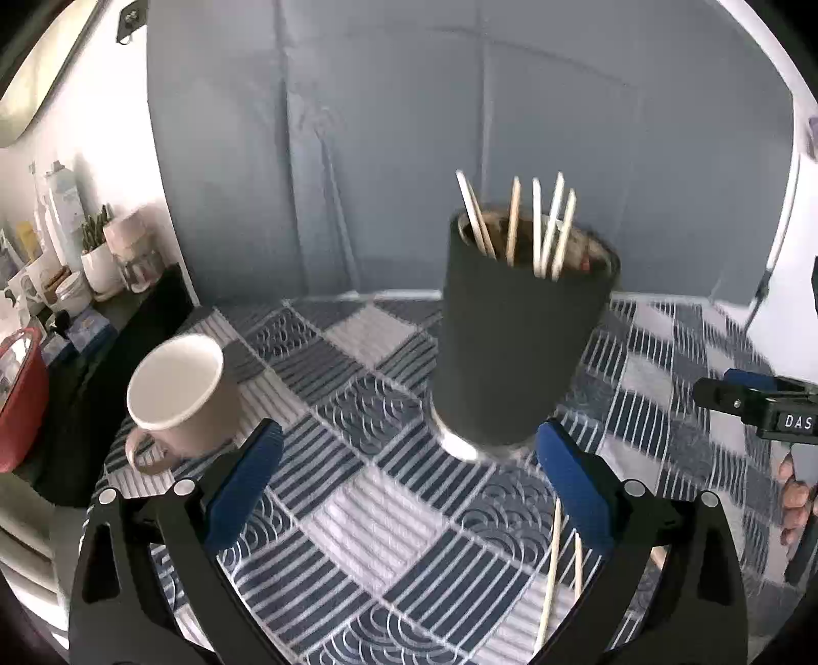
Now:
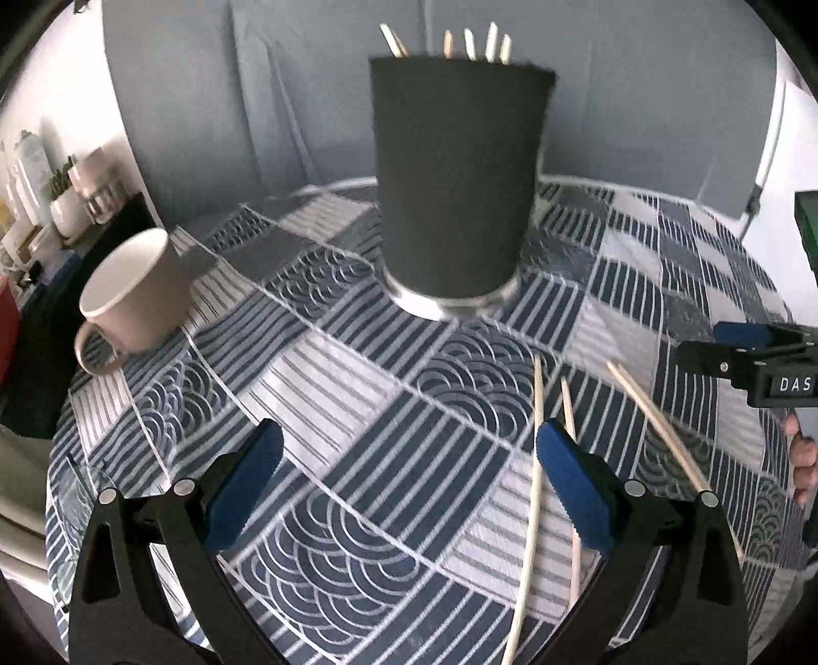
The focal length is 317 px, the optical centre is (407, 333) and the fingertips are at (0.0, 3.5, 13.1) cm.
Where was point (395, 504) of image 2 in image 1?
[441, 614]
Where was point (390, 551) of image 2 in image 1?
[436, 646]
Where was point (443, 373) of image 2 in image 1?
[483, 513]
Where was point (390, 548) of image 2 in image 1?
[435, 645]
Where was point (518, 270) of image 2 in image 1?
[549, 414]
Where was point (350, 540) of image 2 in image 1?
[405, 640]
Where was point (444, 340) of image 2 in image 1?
[484, 483]
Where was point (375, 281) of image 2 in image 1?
[423, 420]
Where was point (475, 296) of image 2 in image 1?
[513, 443]
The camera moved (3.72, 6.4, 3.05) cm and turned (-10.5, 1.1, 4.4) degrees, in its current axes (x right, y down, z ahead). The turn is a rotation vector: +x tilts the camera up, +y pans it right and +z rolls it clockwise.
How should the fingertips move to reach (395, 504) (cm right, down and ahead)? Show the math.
Match in image 1: (441, 614)
Lens distortion: too large to triangulate
Depth ≈ 14.0 cm
Right of the camera ≈ -0.6 cm
Down from the camera ≈ 8.4 cm
Offset = (right, down, depth) - fingertips = (-0.6, 8.4, 14.0) - (0.0, 3.5, 13.1) = (-0.6, 4.9, 0.9) cm
If I closed now, would that point be between the fingertips? no
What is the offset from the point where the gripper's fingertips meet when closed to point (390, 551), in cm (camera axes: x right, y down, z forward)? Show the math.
Match in image 1: (436, 646)
Lens distortion: too large to triangulate
Depth ≈ 12.5 cm
Right of the camera ≈ -0.8 cm
Down from the camera ≈ 10.4 cm
Offset = (right, down, depth) - fingertips = (-0.8, 10.4, 12.5) - (0.0, 3.5, 13.1) = (-0.8, 6.9, -0.6) cm
If I closed now, would that point be between the fingertips? no
